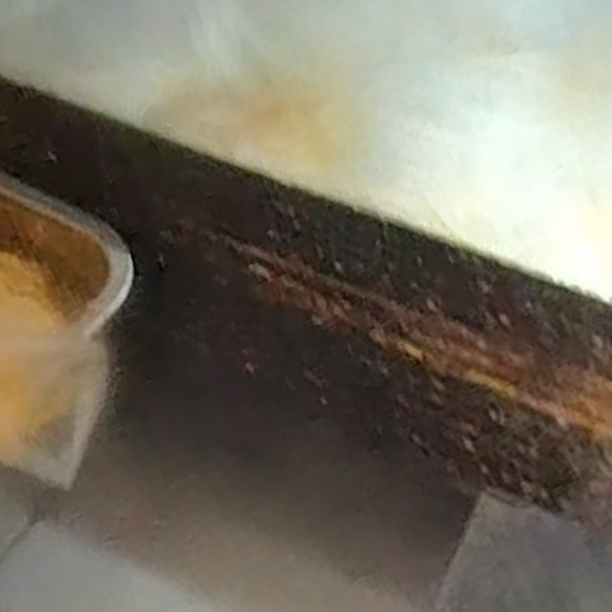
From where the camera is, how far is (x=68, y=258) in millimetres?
562

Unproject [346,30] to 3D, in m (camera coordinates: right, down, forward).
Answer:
(0.025, -0.178, 0.630)

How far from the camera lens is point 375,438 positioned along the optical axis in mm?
616

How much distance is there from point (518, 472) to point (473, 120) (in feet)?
0.709

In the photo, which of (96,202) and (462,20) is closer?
(96,202)

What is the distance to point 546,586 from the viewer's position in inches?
55.05

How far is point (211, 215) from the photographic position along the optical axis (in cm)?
53.7

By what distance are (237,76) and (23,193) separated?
15.1 cm

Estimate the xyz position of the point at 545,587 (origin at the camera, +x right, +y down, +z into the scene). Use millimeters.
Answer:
(357, 424, 1396)

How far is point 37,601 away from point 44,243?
0.725 feet

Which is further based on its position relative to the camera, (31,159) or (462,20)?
(462,20)

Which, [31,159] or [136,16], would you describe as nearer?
[31,159]

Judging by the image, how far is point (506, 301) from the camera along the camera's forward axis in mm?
486

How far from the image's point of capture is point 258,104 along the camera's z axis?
580 millimetres

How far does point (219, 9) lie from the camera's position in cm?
64.1

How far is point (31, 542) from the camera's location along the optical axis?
22.44 inches

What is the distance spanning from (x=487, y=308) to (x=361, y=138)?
0.442 ft

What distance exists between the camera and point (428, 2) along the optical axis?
0.655 meters

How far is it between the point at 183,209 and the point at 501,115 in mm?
203

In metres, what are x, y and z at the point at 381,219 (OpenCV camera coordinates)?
(0.037, -0.043, 0.485)

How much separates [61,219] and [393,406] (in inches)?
9.17
